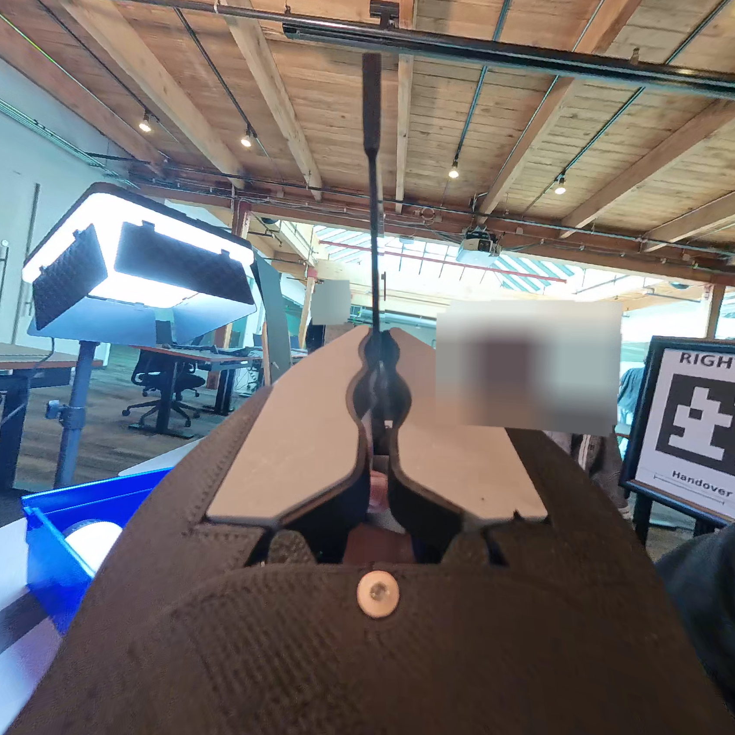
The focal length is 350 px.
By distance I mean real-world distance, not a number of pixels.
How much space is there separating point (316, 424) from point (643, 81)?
10.489 feet

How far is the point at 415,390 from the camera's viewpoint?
3.71 inches

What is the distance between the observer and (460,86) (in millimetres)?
2958

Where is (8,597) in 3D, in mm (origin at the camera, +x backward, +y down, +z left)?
(-415, 254, 397)

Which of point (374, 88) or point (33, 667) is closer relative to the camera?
point (374, 88)

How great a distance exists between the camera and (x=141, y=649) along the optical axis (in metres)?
0.047

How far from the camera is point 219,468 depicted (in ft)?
0.244

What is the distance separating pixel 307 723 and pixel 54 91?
19.066ft

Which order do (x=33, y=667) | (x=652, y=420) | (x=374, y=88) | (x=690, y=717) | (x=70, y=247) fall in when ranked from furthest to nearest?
(x=652, y=420)
(x=70, y=247)
(x=33, y=667)
(x=374, y=88)
(x=690, y=717)

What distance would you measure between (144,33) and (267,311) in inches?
148.31

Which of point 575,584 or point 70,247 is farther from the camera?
point 70,247

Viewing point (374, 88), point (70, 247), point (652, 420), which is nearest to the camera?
point (374, 88)

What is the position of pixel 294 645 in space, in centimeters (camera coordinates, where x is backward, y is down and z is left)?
(-4.7, 3.5, 0.9)

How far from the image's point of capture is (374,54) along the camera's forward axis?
105mm

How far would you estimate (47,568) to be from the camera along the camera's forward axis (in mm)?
389

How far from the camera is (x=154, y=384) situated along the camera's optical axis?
3514mm

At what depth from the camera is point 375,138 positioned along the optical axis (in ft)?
0.354

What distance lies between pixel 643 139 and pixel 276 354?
4.118m

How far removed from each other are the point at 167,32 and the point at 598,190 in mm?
4778

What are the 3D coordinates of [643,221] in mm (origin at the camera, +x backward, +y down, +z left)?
(-4541, -1992, -3761)

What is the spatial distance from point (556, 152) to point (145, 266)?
4.485 m

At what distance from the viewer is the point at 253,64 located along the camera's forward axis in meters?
2.827
